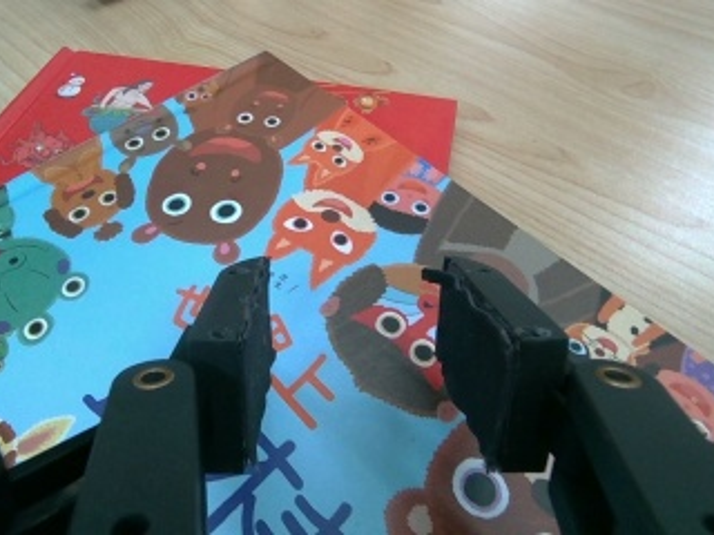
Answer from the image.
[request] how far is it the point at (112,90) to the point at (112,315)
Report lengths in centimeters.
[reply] 11.4 centimeters
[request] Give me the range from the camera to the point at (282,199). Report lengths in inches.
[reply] 5.8 inches
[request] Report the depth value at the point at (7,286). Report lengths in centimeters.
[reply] 12.7 centimeters
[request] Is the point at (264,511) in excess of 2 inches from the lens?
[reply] yes
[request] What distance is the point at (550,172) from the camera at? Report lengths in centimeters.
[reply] 18.8 centimeters
